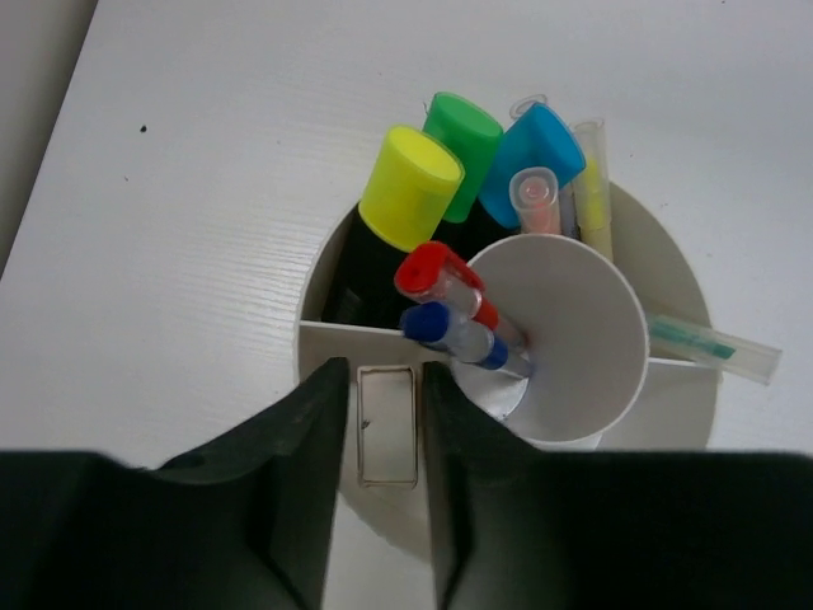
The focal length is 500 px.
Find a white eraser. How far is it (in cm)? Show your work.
Position in the image: (388, 426)
Opposite edges: (387, 484), (389, 366)
Span in the image = √((389 - 387)² + (484 - 366)²) = 118 px
Real span ≈ 2.9 cm
Distance = focal length · real span / span in the image = 500 · 2.9 / 118 = 12.3 cm
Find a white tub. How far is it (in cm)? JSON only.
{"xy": [686, 395], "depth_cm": 16.3}
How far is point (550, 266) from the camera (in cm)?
14.8
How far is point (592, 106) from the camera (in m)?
0.299
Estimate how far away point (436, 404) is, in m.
0.105
